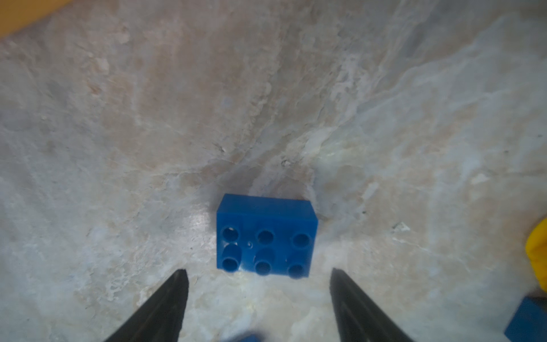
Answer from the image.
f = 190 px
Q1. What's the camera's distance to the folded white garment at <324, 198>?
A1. no folded white garment in this image

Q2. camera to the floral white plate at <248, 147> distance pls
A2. floral white plate not found

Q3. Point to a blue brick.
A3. <265, 236>

